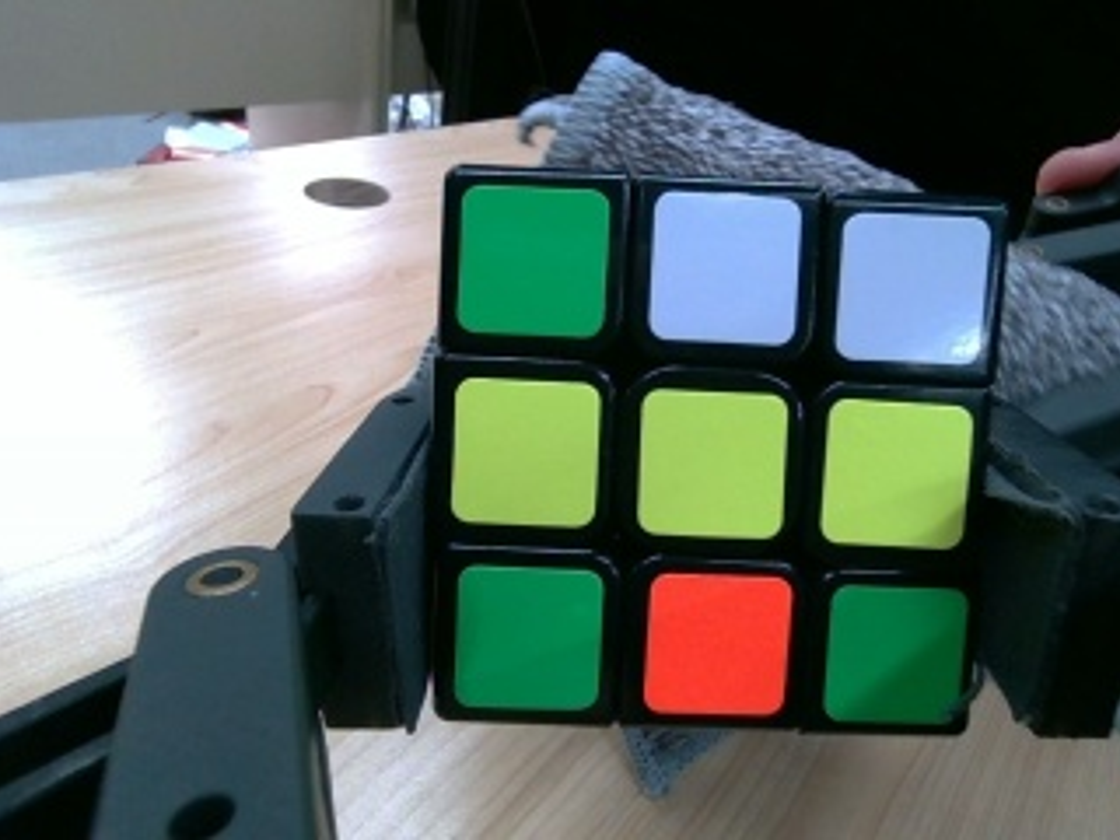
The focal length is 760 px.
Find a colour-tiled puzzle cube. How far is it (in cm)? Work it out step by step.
Location: (715, 372)
Edges: (431, 440), (977, 470)
Span in the image = sqrt((977 - 431)**2 + (470 - 440)**2) = 547 px
Real span ~ 6.0 cm
Depth = focal length * real span / span in the image = 760 * 6.0 / 547 = 8.3 cm
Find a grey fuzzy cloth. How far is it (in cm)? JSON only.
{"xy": [1058, 330], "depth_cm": 13.7}
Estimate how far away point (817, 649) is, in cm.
8.5
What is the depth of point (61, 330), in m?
0.288
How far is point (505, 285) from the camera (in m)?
0.083
